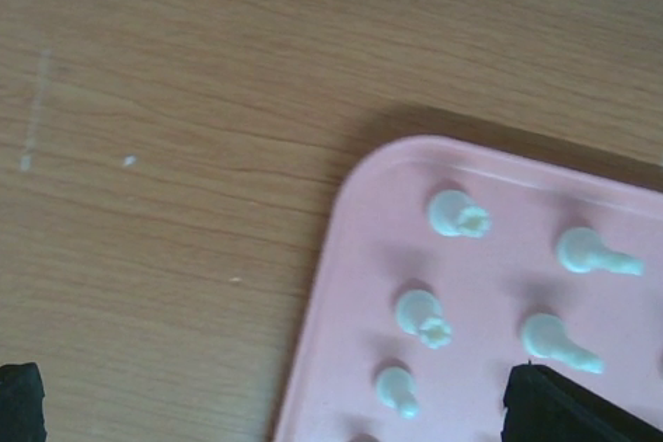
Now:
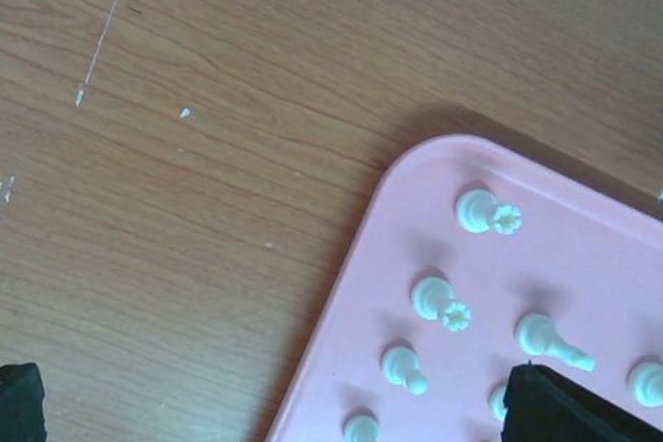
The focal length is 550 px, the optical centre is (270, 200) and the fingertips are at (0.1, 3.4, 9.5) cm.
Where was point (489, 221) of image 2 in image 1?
[455, 226]
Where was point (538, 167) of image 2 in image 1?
[508, 156]
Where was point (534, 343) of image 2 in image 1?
[539, 345]
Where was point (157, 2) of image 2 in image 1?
[83, 56]
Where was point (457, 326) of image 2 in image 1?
[438, 342]
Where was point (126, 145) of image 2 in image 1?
[78, 201]
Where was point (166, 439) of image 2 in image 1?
out of view
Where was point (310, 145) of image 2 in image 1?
[261, 171]
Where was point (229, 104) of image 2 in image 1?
[171, 145]
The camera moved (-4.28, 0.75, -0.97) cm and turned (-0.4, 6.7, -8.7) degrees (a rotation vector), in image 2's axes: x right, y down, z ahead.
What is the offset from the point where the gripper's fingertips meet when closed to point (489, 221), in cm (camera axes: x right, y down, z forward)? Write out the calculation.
Match in image 1: (455, 226)
Lens distortion: small
With the camera's turn undone = (455, 226) rotated by (0.4, -6.7, 8.7) degrees = (380, 243)
Shift in x = 380 - 489 = -109 px
Pixels from centre = 380 - 270 = 110 px
Depth = (focal length × move right - pixels from centre × move ahead) / shift = (550 × (-4.28) - 110 × (-0.97)) / (-109) = (-2354 - (-106.7)) / (-109) = -2247.3 / (-109) = 20.6 cm
Right of the camera = (x - centre x) × depth / focal length = (489 - 270) × 20.6 / 550 = 8.2 cm
Down from the camera = (y - centre y) × depth / focal length = (221 - 200) × 20.6 / 550 = 0.8 cm
Offset = (right, down, depth) - fingertips = (8.2, 0.8, 20.6) - (0.1, 3.4, 9.5) = (8.1, -2.6, 11.1) cm
Between the fingers? no
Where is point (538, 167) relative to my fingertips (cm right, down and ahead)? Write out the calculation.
Match in image 1: (508, 156)
Lens distortion: small
With the camera's turn undone = (508, 156) rotated by (0.4, -6.7, 8.7) degrees = (439, 184)
Shift in x = 439 - 538 = -99 px
Pixels from centre = 439 - 270 = 169 px
Depth = (focal length × move right - pixels from centre × move ahead) / shift = (550 × (-4.28) - 169 × (-0.97)) / (-99) = (-2354 - (-163.93)) / (-99) = -2190.07 / (-99) = 22.1 cm
Right of the camera = (x - centre x) × depth / focal length = (538 - 270) × 22.1 / 550 = 10.8 cm
Down from the camera = (y - centre y) × depth / focal length = (167 - 200) × 22.1 / 550 = -1.3 cm
Offset = (right, down, depth) - fingertips = (10.8, -1.3, 22.1) - (0.1, 3.4, 9.5) = (10.7, -4.7, 12.6) cm
Between the fingers? no
